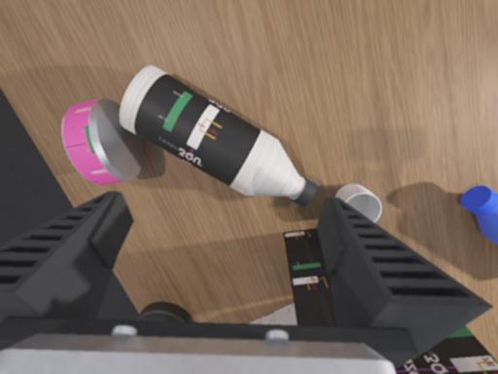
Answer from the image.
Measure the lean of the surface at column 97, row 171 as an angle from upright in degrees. 58
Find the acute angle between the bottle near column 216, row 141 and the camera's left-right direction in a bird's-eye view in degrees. 30
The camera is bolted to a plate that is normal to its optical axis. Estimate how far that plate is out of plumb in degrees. 70
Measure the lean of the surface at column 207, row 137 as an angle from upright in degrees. 78
